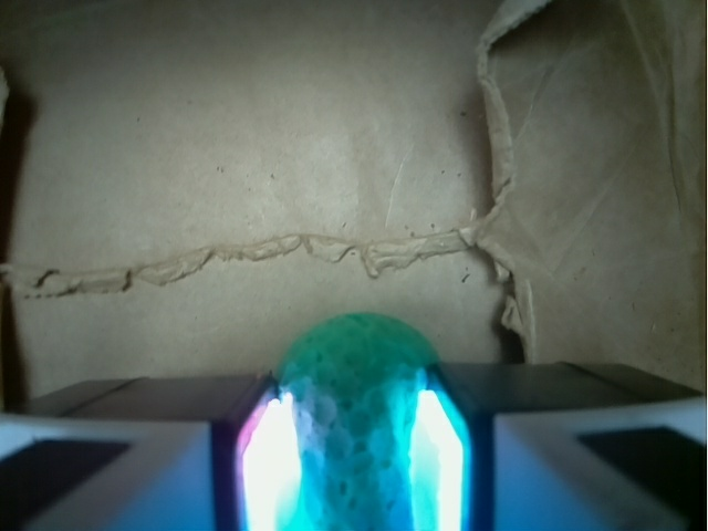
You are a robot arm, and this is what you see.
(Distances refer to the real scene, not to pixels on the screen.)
- How far is the spot at x=458, y=178 from the spot at x=37, y=366?
- ~96 millimetres
- What's the distance from my viewpoint to the spot at x=596, y=158?
- ~77 millimetres
- How far off is the spot at x=528, y=155 from whoever took this picture?
- ~74 millimetres
- The spot at x=596, y=158 is how far from the spot at x=528, y=155?
- ~19 millimetres
- Quick one: depth of the spot at x=37, y=366?
- ~69 millimetres
- Estimate depth: the spot at x=467, y=77.
- ~80 millimetres
